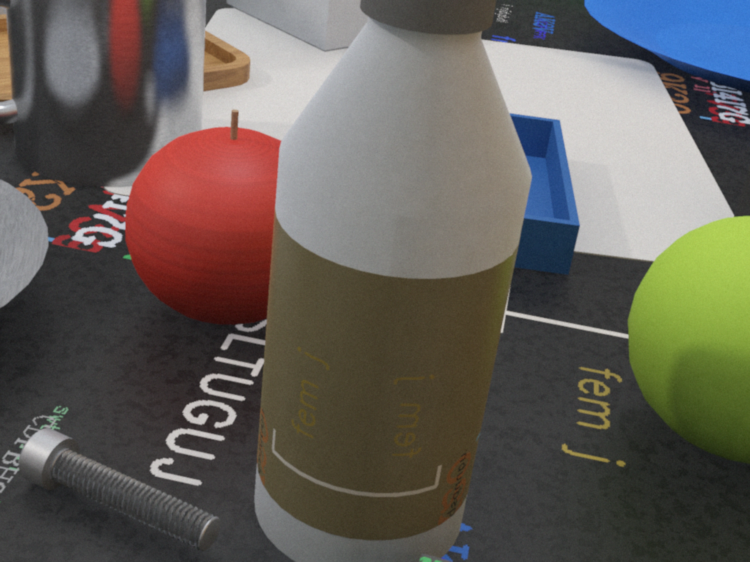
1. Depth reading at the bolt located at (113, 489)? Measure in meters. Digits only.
0.290
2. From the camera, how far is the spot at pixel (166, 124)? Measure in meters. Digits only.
0.467
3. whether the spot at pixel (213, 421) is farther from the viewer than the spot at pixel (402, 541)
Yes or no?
Yes.
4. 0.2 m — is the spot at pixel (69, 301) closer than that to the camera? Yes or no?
No.
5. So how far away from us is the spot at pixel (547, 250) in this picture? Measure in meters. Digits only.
0.441
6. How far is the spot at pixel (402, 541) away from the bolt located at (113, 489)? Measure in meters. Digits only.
0.080
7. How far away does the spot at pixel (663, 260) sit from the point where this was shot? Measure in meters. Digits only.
0.339
